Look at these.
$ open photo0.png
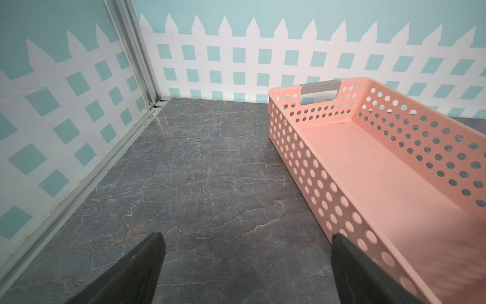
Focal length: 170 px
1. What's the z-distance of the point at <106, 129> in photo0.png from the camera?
13.8 inches
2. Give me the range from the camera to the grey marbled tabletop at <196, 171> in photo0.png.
10.4 inches
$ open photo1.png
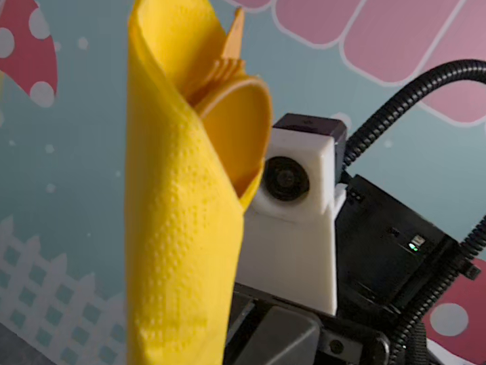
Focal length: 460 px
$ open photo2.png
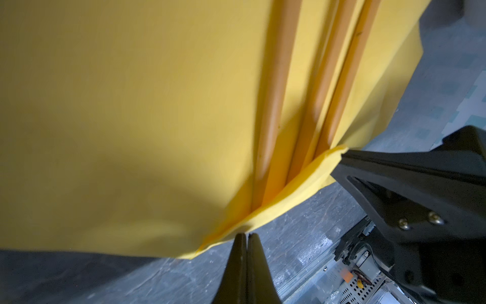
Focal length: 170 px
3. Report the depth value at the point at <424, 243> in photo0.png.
7.5 inches
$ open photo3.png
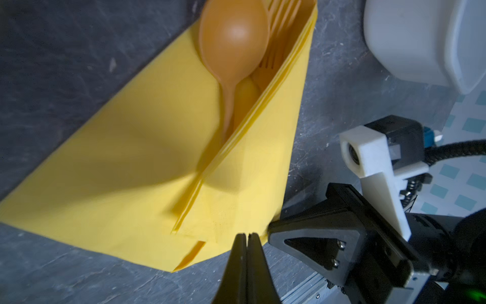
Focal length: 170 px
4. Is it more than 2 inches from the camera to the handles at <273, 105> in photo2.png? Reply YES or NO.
YES
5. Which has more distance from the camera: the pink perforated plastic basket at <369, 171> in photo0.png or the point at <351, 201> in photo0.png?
the pink perforated plastic basket at <369, 171> in photo0.png
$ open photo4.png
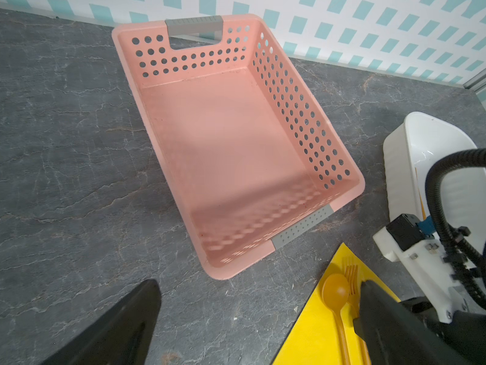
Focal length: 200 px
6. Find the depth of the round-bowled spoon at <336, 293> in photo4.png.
10.3 inches
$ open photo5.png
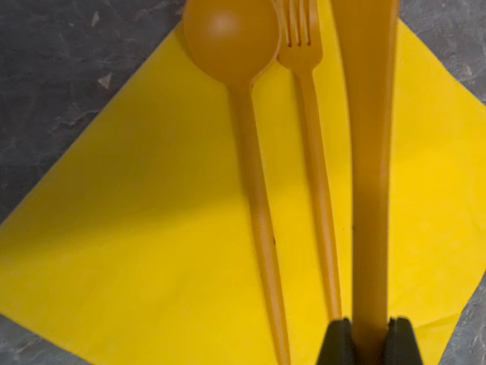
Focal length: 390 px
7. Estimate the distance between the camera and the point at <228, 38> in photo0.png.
14.8 inches
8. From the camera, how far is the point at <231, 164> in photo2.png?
3.1 inches
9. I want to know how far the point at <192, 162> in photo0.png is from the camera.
10.9 inches
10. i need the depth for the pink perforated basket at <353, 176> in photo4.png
9.8 inches
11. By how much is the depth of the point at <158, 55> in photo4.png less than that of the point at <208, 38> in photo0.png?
3.5 inches
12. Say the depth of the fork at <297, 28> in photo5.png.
7.1 inches
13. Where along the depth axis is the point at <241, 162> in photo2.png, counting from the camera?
3.2 inches
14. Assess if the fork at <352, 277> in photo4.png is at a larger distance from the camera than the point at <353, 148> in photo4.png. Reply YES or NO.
NO
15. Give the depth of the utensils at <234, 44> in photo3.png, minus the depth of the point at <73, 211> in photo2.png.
1.6 inches
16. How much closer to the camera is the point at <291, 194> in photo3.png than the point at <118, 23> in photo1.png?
20.2 inches
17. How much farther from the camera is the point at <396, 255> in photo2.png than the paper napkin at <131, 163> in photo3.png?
1.4 inches
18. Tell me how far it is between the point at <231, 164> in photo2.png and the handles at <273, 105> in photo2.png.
1.2 inches
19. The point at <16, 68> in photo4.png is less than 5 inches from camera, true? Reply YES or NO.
NO
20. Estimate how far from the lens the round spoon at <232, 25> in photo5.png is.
6.7 inches
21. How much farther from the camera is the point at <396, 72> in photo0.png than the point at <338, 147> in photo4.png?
5.0 inches
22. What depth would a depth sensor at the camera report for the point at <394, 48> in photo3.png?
5.1 inches
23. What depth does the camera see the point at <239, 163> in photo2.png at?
3.2 inches
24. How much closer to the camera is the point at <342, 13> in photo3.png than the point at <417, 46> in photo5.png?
1.9 inches
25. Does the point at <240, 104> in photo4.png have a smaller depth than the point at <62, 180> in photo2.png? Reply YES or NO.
NO
